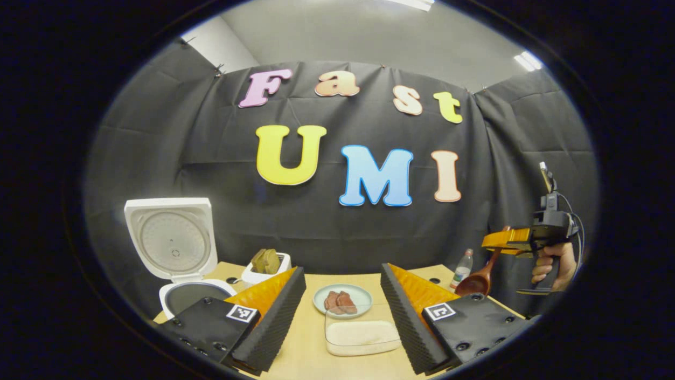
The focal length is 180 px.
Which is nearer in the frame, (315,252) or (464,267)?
(464,267)

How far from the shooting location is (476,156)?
662mm

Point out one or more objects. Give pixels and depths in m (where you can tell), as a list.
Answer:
- rice cooker [180, 256]
- wooden spoon [477, 280]
- bread slices [265, 266]: 0.483 m
- wooden table [307, 353]

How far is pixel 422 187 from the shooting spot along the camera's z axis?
767 mm

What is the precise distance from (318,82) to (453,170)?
92.9 centimetres

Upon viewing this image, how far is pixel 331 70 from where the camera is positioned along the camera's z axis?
81.4 cm

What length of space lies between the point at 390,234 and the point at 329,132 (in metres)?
0.633

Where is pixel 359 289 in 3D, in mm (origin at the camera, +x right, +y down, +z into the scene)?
(88, 453, 581)

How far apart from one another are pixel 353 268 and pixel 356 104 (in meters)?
0.956

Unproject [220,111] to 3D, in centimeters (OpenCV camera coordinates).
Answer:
(-71.0, -54.6, 75.9)

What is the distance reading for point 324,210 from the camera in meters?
0.785

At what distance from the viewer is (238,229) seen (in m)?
0.748

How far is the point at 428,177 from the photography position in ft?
2.514

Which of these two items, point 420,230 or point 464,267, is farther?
point 420,230

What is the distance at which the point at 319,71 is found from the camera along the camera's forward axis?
0.813 metres

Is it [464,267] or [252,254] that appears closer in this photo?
[464,267]

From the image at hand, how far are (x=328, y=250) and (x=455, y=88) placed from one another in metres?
1.368

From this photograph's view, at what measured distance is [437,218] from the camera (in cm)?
76.3
